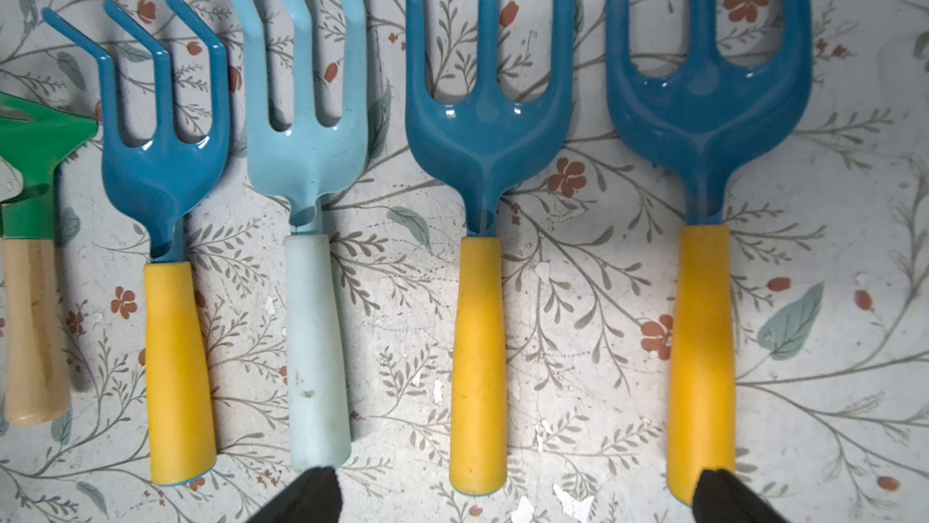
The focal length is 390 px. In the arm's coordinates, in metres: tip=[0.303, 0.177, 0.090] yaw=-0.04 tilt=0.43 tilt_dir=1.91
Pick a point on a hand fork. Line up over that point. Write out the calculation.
Hand fork: pixel (485, 140)
Going straight down, the gripper lands at: (555, 373)
Error right in the image ≈ -0.030 m
Error up in the image ≈ 0.097 m
Image right, in the arm's axes = (cos(yaw), sin(yaw)) = (cos(-0.04), sin(-0.04)) = (0.999, -0.040)
Image up, in the arm's axes = (-sin(yaw), cos(yaw)) = (0.040, 0.999)
Move = error right × image right + error up × image up = -0.030 × (0.999, -0.040) + 0.097 × (0.040, 0.999) = (-0.026, 0.098) m
New position = tip + move = (0.303, 0.177) + (-0.026, 0.098) = (0.277, 0.275) m
Distance to move = √((-0.026)² + 0.098²) = 0.101 m
Already lined up (within 0.02 m)? 0.101 ≥ 0.02, so no
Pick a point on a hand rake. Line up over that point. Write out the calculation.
Hand rake: pixel (158, 177)
Going straight down, the gripper lands at: (555, 373)
Error right in the image ≈ -0.201 m
Error up in the image ≈ 0.086 m
Image right, in the arm's axes = (cos(yaw), sin(yaw)) = (cos(-0.04), sin(-0.04)) = (0.999, -0.040)
Image up, in the arm's axes = (-sin(yaw), cos(yaw)) = (0.040, 0.999)
Move = error right × image right + error up × image up = -0.201 × (0.999, -0.040) + 0.086 × (0.040, 0.999) = (-0.197, 0.094) m
New position = tip + move = (0.303, 0.177) + (-0.197, 0.094) = (0.106, 0.271) m
Distance to move = √((-0.197)² + 0.094²) = 0.218 m
Already lined up (within 0.02 m)? 0.218 ≥ 0.02, so no
